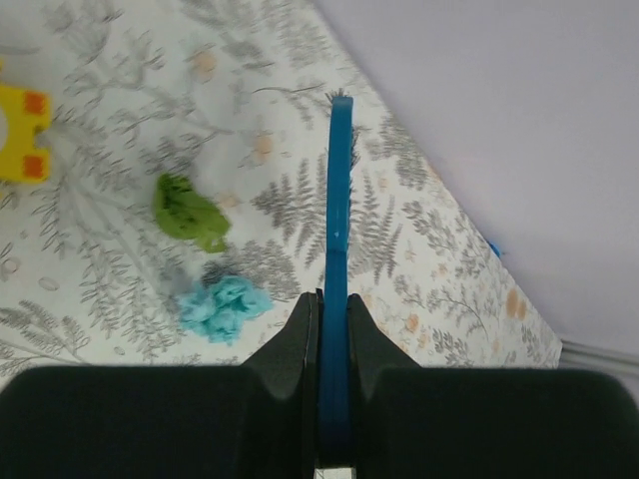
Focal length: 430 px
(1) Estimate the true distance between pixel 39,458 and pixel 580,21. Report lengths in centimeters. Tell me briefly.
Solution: Measured point to point, pixel 39,458 and pixel 580,21 are 30.2 cm apart.
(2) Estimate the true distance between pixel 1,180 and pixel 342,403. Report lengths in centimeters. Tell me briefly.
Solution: Measured point to point, pixel 1,180 and pixel 342,403 are 16.4 cm apart.
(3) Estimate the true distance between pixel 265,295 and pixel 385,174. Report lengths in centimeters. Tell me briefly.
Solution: Measured point to point, pixel 265,295 and pixel 385,174 are 15.8 cm apart.
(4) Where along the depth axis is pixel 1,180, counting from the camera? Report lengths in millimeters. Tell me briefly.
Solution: The depth of pixel 1,180 is 172 mm.
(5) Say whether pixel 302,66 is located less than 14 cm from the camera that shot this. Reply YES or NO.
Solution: NO
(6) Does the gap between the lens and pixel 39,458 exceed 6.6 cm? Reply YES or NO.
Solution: NO
